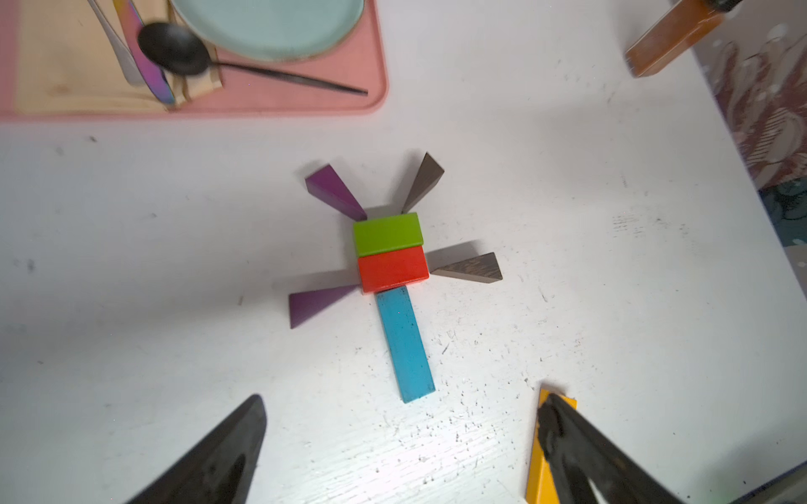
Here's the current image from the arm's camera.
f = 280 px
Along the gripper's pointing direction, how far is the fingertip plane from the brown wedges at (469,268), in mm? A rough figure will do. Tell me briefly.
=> Approx. 163 millimeters.
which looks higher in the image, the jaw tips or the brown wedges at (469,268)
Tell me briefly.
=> The brown wedges at (469,268) is higher in the image.
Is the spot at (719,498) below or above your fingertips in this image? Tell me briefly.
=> In the image, the spot at (719,498) is below the fingertips.
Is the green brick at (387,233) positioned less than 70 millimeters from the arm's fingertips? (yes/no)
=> No.
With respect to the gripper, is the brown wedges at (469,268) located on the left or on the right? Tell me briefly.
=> Should be right.
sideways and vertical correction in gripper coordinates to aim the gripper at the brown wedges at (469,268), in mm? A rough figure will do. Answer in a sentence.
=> Shift 63 millimeters to the right and 47 millimeters down.
